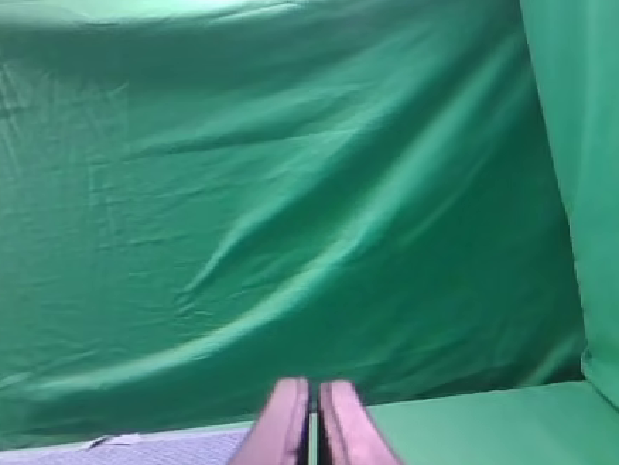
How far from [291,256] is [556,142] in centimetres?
29.7

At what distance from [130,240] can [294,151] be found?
21.1 centimetres

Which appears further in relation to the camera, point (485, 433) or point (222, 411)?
point (222, 411)

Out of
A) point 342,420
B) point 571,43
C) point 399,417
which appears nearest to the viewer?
point 342,420

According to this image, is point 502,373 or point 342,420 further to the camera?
point 502,373

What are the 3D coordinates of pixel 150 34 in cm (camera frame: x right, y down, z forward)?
(-16.5, -20.6, 72.6)

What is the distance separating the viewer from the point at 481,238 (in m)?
0.739

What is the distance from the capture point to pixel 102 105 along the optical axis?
29.66 inches

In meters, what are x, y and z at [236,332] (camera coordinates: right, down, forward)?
(-0.082, 0.113, 0.784)

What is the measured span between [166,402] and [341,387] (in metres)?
0.736

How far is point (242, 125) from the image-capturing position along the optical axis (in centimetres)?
74.4

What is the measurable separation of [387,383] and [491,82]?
0.343 metres

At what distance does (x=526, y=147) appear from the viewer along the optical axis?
0.720 meters

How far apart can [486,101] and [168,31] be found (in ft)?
1.098

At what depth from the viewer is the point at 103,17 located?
0.725 metres

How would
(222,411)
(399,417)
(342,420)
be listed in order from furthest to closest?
1. (222,411)
2. (399,417)
3. (342,420)

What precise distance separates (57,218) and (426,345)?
435 millimetres

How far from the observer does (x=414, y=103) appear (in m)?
0.721

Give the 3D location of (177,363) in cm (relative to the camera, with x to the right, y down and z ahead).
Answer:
(-15.1, 15.0, 79.7)

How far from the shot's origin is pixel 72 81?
75.1cm

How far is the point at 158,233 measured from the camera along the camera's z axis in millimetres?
776

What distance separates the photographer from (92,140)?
2.502 ft

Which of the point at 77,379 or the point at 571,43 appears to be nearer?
the point at 571,43
